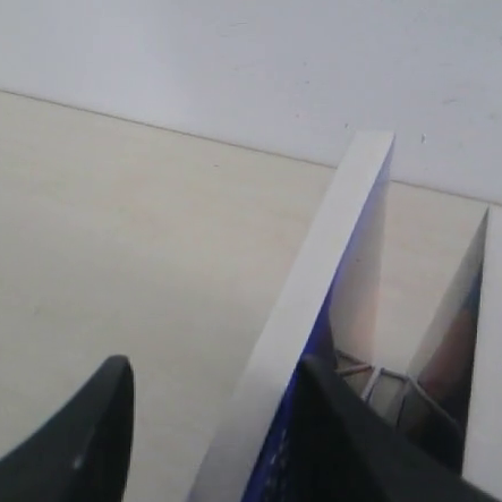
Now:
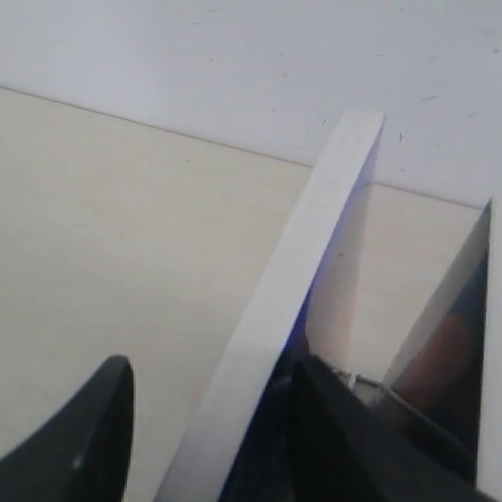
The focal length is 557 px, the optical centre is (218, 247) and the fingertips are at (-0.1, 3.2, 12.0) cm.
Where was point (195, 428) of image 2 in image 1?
[225, 425]
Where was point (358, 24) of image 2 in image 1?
[376, 32]
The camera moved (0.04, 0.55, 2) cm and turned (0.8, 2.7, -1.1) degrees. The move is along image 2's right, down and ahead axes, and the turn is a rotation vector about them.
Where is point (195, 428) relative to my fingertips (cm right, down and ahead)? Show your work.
Same point in image 1: (225, 425)
Lens distortion: small
With the camera's turn undone = (225, 425) rotated by (-0.8, -2.7, 1.1) degrees = (195, 434)
Disparity in y = 434 - 428 = 6 px, too small to triangulate
Depth ≈ 10.9 cm
Right of the camera = (x - centre x) · depth / focal length = (195 - 218) · 10.9 / 557 = -0.5 cm
Down from the camera = (y - centre y) · depth / focal length = (428 - 247) · 10.9 / 557 = 3.5 cm
Offset = (right, down, depth) - fingertips = (-0.5, 3.5, 10.9) - (-0.1, 3.2, 12.0) = (-0.4, 0.3, -1.1) cm
Between the fingers? yes
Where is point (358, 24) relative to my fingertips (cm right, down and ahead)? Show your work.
Same point in image 1: (376, 32)
Lens distortion: small
With the camera's turn undone = (376, 32) rotated by (-0.8, -2.7, 1.1) degrees = (351, 46)
Disparity in y = 46 - 24 = 22 px
Pixels from centre = 46 - 247 = -201 px
Depth = (focal length · move down - pixels from centre · move ahead) / disparity = (557 · 0.55 - (-201) · 2) / 22 = (306.35 - (-402)) / 22 = 708.35 / 22 = 32.2 cm
Right of the camera = (x - centre x) · depth / focal length = (358 - 218) · 32.2 / 557 = 8.1 cm
Down from the camera = (y - centre y) · depth / focal length = (24 - 247) · 32.2 / 557 = -12.9 cm
Offset = (right, down, depth) - fingertips = (8.1, -12.9, 32.2) - (-0.1, 3.2, 12.0) = (8.2, -16.1, 20.2) cm
Between the fingers? no
